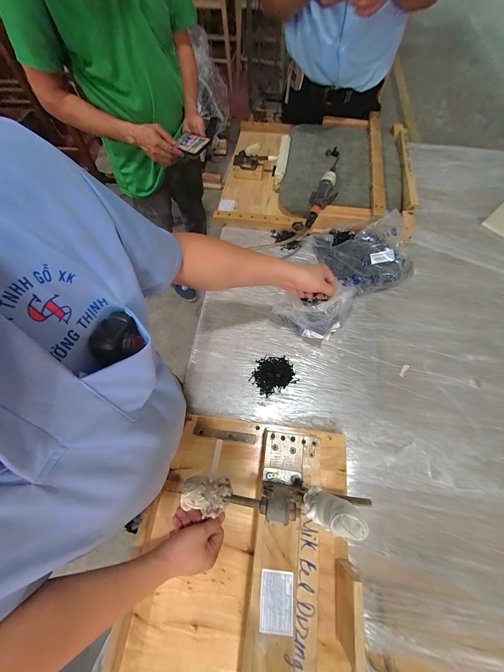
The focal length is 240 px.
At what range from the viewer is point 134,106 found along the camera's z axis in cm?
73.6

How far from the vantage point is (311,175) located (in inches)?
31.30

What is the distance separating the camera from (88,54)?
64.3cm

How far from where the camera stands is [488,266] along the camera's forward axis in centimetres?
73.8

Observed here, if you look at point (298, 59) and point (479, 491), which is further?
point (298, 59)

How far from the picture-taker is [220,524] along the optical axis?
460 mm

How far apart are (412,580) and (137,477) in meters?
0.538

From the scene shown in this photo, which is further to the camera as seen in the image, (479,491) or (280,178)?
(280,178)

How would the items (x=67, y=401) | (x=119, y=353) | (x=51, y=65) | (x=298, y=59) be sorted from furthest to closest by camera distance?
(x=298, y=59)
(x=51, y=65)
(x=119, y=353)
(x=67, y=401)

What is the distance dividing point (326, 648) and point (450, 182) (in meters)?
1.308

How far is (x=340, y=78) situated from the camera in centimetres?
81.3

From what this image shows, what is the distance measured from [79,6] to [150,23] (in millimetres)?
163

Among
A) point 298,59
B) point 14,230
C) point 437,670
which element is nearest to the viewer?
point 14,230

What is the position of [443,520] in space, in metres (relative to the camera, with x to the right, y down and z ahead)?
(0.382, 0.369, 0.488)

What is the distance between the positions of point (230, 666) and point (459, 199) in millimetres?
1341

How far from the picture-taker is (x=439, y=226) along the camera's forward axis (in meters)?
0.804

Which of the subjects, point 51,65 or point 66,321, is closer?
point 66,321

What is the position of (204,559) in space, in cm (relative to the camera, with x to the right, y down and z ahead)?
(-7.9, 37.2, 40.6)

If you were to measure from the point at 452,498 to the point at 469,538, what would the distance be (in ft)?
0.221

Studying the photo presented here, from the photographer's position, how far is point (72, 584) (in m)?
0.308

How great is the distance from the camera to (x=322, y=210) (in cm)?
74.1

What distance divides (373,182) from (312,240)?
26.2 cm

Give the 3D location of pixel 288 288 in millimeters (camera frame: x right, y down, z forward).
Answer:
(76, -100, 516)
